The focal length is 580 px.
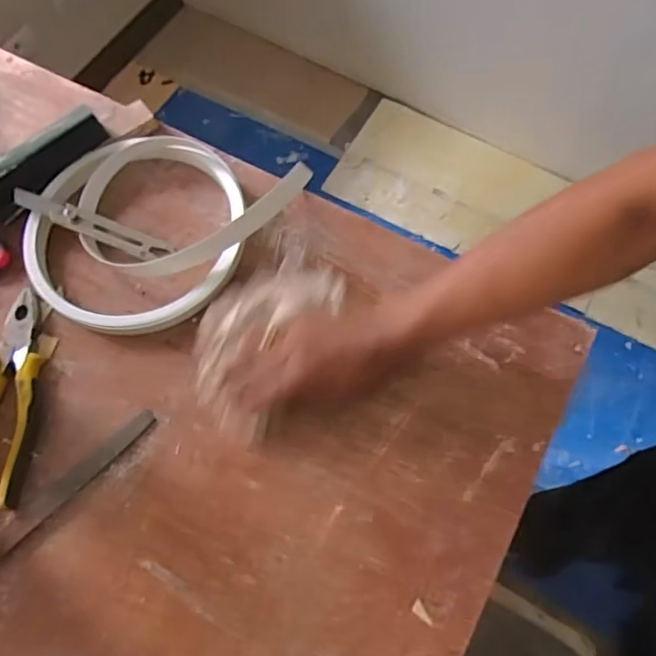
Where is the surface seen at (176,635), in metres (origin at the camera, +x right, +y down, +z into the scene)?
(-0.126, 0.257, 0.493)

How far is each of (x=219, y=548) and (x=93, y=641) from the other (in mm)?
122

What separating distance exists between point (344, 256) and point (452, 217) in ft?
3.159

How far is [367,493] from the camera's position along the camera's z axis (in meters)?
0.525

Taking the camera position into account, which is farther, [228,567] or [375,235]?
[375,235]

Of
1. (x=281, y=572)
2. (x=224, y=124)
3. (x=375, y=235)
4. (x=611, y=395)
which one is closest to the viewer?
(x=281, y=572)

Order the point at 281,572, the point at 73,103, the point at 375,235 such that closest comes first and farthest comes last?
the point at 281,572, the point at 375,235, the point at 73,103

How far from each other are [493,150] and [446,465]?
1279 mm

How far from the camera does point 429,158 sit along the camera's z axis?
157.9 centimetres

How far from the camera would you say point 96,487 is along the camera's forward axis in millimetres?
539

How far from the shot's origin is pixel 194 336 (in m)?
0.588

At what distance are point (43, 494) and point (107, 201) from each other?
327 mm

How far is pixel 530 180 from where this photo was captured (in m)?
1.524

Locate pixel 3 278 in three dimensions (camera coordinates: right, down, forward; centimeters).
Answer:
(-34.2, -5.2, 62.0)

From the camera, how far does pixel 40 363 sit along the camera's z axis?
1.908 ft

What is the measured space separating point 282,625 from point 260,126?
142.3cm

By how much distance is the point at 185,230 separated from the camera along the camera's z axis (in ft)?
2.098

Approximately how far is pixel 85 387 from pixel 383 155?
3.958 feet

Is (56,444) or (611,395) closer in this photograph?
(56,444)

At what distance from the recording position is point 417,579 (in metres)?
0.502

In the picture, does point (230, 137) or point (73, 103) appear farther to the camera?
point (230, 137)

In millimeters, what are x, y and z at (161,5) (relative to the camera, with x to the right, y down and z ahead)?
(-523, -1014, 1807)

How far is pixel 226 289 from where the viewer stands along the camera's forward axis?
0.593 m
